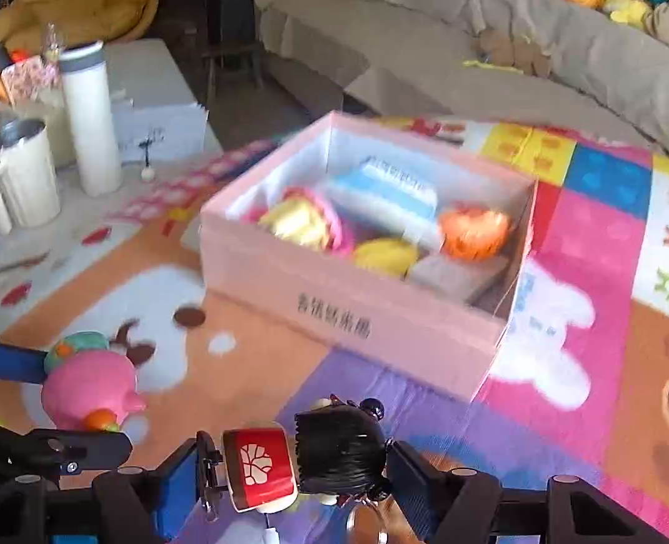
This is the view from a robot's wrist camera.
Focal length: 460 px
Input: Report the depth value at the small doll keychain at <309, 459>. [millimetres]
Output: 123mm
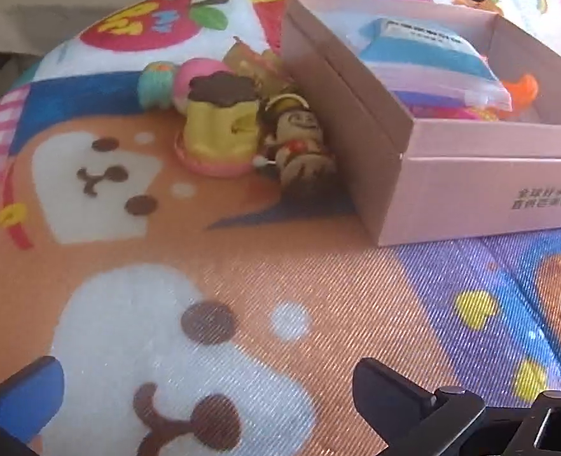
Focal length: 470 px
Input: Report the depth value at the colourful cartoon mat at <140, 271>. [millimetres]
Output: 202mm
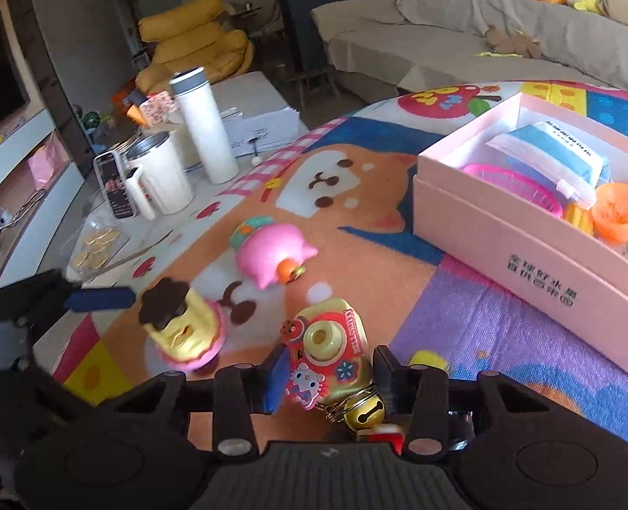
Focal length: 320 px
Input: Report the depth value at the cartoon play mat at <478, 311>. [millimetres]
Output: 178mm
